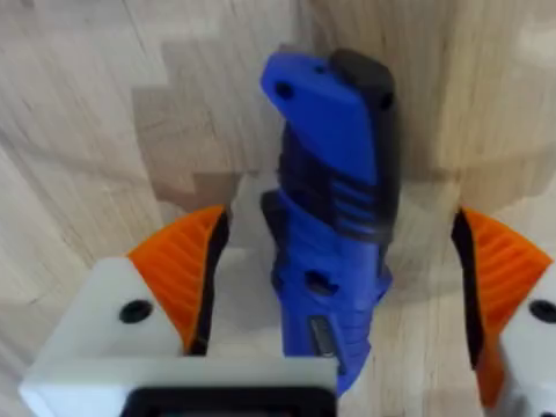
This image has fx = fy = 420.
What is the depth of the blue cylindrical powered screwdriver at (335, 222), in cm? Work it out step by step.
True size: about 4.9 cm
Opposite edges: (268, 222), (393, 222)
Size in the image = 393 - 268 = 125 px
Depth = focal length * true size / size in the image = 420 * 4.9 / 125 = 16.5 cm
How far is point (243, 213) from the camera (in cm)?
20.7
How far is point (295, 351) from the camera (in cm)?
20.1
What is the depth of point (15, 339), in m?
0.27
